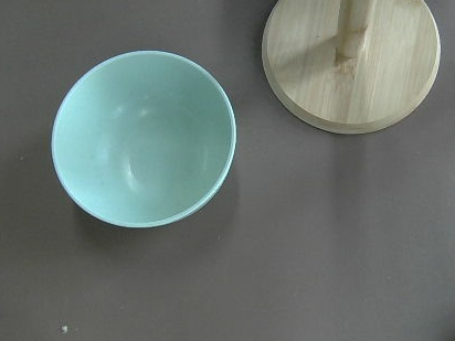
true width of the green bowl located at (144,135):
13 centimeters
